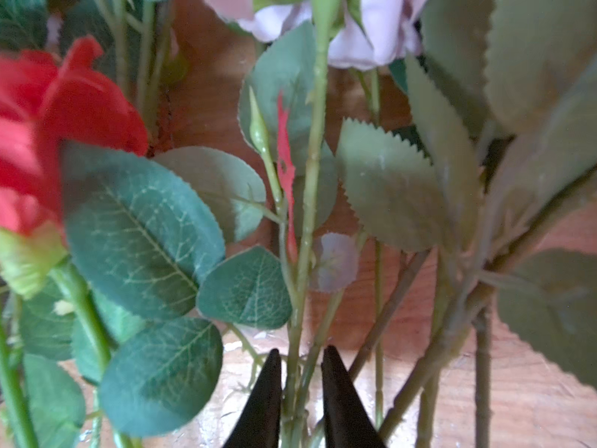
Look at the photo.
the red rose @ (12, 135) depth (mm) = 54
pixel (151, 200) depth (mm) = 70
pixel (24, 424) depth (mm) = 95
